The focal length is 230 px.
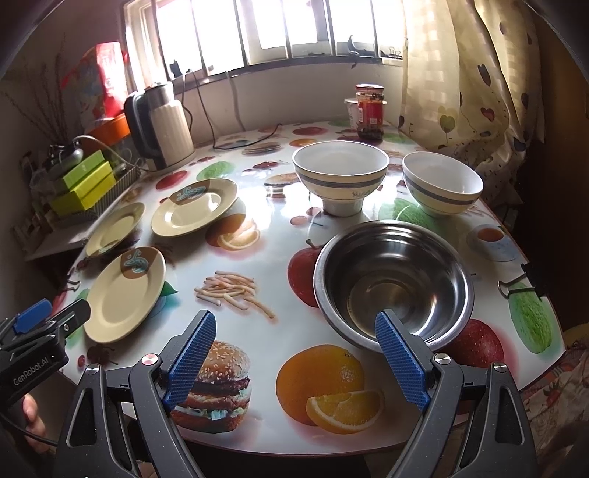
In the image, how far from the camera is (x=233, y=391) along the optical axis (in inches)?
5.71

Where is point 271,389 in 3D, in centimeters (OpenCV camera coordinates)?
(-1.7, 10.4, 14.5)

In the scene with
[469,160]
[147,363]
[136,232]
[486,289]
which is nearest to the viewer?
[147,363]

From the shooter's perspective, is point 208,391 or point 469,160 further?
point 469,160

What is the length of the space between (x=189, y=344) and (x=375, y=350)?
3.96 inches

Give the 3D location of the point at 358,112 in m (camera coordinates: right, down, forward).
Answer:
(0.149, -0.320, 0.442)

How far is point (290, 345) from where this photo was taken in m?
0.170

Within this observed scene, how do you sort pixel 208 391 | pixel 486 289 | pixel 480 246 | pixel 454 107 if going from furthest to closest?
pixel 454 107 > pixel 480 246 > pixel 486 289 > pixel 208 391

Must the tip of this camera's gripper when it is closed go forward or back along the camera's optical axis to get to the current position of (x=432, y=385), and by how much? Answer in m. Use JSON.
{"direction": "back", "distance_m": 0.072}

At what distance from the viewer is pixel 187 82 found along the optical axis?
543 mm

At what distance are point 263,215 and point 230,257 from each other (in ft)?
0.261

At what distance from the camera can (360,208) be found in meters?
0.275

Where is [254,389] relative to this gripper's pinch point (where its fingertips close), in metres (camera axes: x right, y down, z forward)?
(-0.031, 0.068, 0.017)

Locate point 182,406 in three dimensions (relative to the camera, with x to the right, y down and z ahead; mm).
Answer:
(-91, 127, 134)

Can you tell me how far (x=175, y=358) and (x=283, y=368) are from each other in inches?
4.19

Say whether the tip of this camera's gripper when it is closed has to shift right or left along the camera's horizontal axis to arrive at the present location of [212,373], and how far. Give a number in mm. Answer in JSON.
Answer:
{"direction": "left", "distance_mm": 68}

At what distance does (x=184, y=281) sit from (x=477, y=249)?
0.344m

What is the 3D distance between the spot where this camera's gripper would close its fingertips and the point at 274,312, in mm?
70

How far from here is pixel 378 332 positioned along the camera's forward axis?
10.4cm

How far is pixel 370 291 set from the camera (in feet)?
0.625

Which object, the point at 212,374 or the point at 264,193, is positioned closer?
the point at 212,374

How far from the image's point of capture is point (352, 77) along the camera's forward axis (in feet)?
1.782

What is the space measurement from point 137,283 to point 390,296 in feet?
0.943

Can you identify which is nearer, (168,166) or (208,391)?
(208,391)

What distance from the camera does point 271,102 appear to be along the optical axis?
61.6 cm

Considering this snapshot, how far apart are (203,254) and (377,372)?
0.224 m

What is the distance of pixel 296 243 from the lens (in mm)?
252
